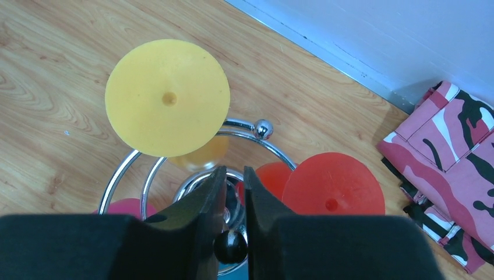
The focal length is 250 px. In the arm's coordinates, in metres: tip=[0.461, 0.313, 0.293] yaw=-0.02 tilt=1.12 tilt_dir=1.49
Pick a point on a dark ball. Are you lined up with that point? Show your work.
Dark ball: at (231, 247)
Where the gripper would land, going straight down: (222, 190)
Error right in the image ≈ -0.004 m
Error up in the image ≈ -0.034 m
Image right, in the arm's axes = (cos(yaw), sin(yaw)) = (cos(-0.02), sin(-0.02)) = (1.000, -0.020)
Image up, in the arm's axes = (-sin(yaw), cos(yaw)) = (0.020, 1.000)
Move = error right × image right + error up × image up = -0.004 × (1.000, -0.020) + (-0.034) × (0.020, 1.000) = (-0.005, -0.034) m
Goal = tip + move = (0.461, 0.313) + (-0.005, -0.034) = (0.456, 0.279) m
Length of the move = √((-0.005)² + (-0.034)²) = 0.034 m
Lined up (within 0.02 m)? 0.034 ≥ 0.02, so no
